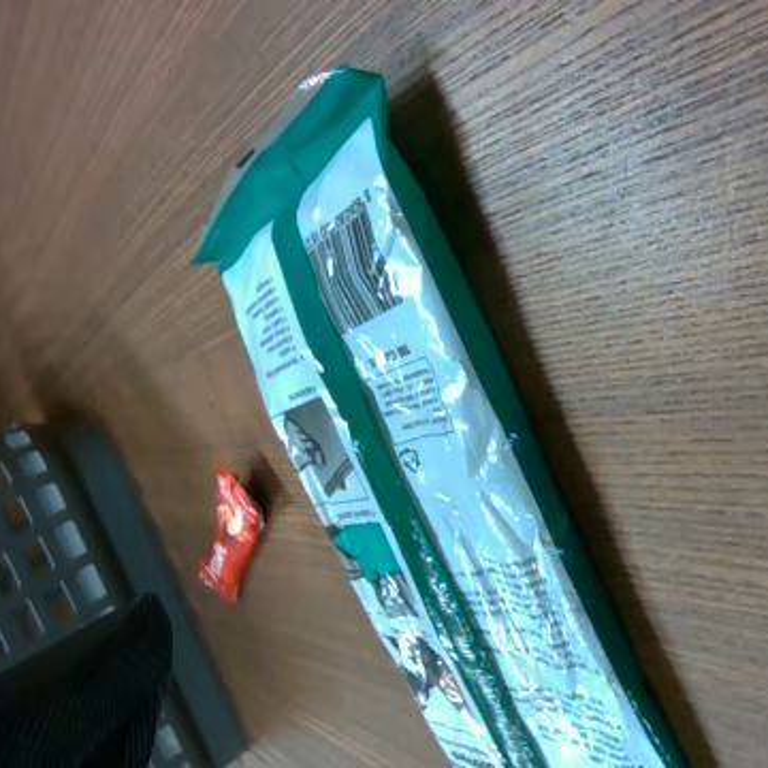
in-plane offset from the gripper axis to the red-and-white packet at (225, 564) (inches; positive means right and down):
(-5.8, 7.2)
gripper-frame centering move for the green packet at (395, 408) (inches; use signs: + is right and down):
(-1.1, 0.8)
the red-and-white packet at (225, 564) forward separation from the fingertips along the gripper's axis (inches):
9.3
